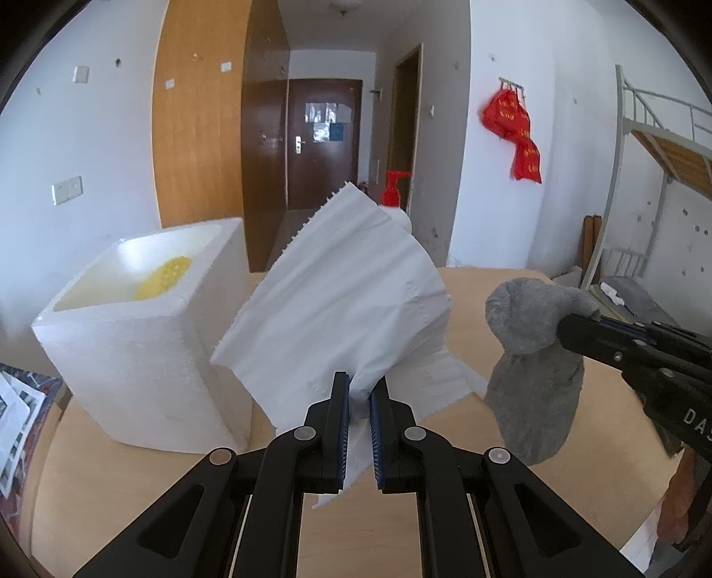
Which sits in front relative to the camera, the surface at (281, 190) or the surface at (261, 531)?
The surface at (261, 531)

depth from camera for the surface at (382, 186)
Approximately 10.0 ft

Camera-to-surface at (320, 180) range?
Approximately 11.9 ft

